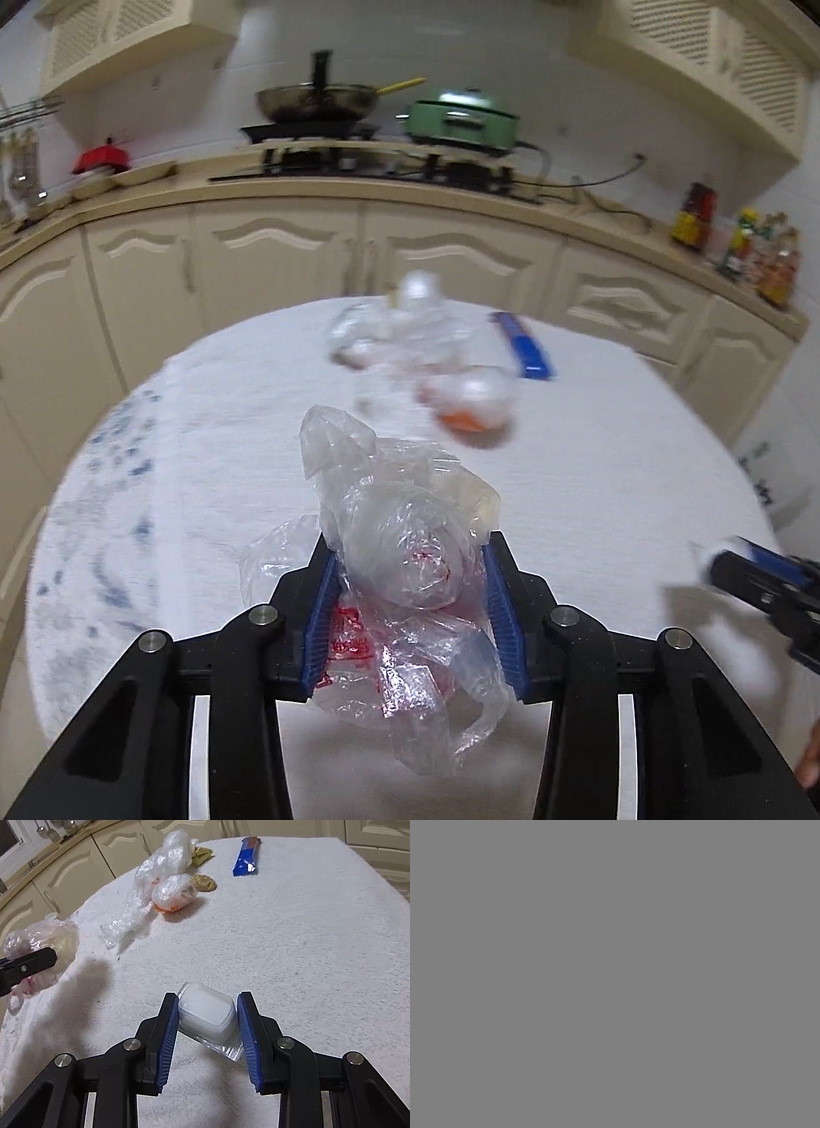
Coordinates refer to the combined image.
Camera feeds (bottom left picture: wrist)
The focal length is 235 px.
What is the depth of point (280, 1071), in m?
0.066
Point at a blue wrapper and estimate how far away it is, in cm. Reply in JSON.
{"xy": [247, 855], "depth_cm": 29.6}
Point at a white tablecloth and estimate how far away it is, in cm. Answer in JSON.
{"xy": [306, 936], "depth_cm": 18.1}
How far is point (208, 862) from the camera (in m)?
0.349
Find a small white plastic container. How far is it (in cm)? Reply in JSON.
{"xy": [208, 1015], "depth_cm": 11.0}
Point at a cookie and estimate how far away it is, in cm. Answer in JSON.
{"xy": [204, 883], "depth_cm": 28.4}
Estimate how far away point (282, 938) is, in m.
0.189
